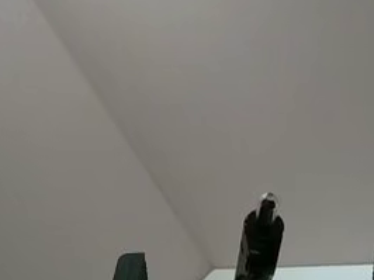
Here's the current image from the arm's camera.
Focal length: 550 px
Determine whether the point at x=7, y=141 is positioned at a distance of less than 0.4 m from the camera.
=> no
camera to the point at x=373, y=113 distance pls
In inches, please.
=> About 21.3 in.
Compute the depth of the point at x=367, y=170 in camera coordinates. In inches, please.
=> 23.1 in, roughly.
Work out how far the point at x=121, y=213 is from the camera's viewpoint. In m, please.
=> About 0.884 m from the camera.
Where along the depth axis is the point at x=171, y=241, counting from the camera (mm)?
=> Its depth is about 924 mm.
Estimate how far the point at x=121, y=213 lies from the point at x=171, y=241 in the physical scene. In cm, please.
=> Close to 10.1 cm.
